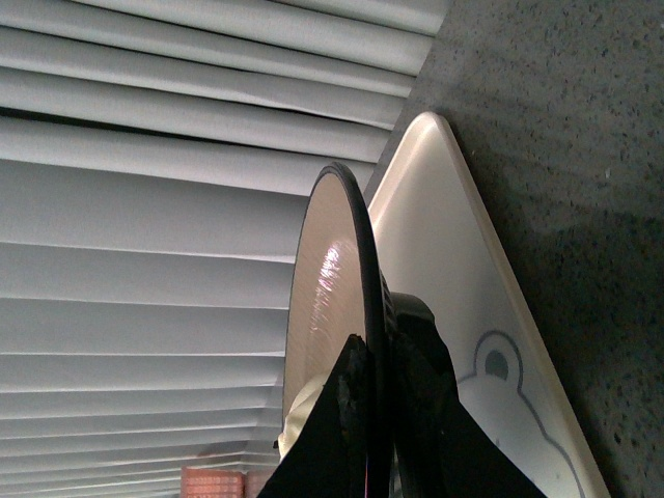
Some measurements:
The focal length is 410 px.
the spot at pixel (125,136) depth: 0.35 m
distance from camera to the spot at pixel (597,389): 0.14 m
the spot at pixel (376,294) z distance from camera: 0.10 m
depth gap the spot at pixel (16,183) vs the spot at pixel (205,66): 0.08 m
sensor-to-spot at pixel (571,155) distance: 0.16 m
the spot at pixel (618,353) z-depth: 0.13 m
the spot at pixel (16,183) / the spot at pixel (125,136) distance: 0.13 m
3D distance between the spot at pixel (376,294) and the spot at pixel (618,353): 0.09 m
